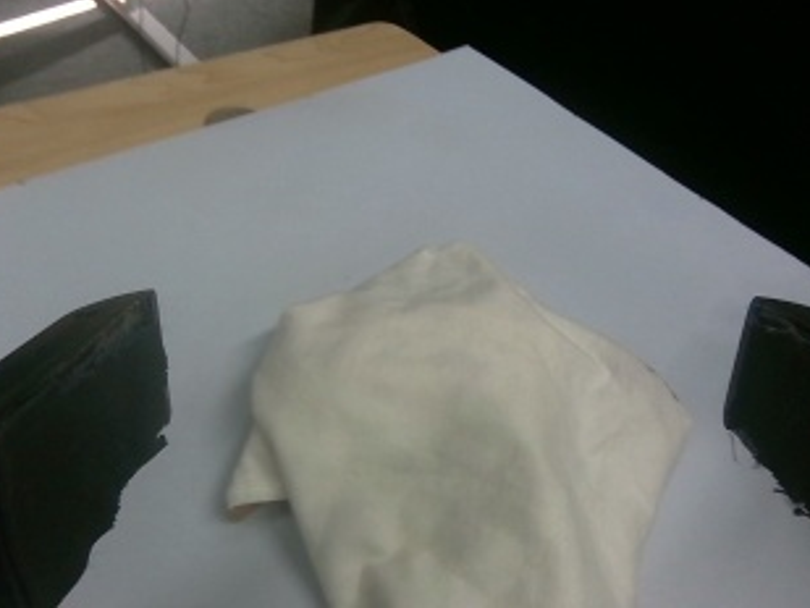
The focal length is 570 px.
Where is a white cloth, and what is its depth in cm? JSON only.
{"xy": [465, 444], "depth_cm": 21.4}
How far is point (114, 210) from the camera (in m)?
0.302
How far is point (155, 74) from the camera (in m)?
0.426
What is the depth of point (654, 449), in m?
0.262
